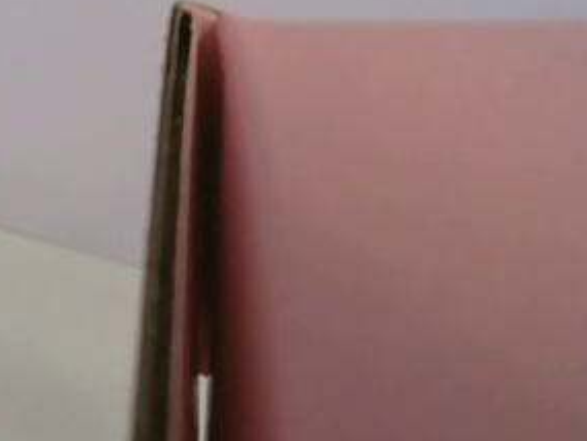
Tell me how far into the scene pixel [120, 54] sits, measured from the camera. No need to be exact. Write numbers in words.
fifty-two centimetres
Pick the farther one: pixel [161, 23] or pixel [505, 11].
pixel [505, 11]
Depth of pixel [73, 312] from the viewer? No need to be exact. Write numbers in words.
fifty-seven centimetres
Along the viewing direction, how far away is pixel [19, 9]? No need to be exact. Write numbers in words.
forty-six centimetres
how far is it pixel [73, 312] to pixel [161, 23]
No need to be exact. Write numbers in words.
twenty-one centimetres
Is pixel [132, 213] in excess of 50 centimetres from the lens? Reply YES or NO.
YES
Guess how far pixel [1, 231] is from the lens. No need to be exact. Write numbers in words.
fifty-eight centimetres
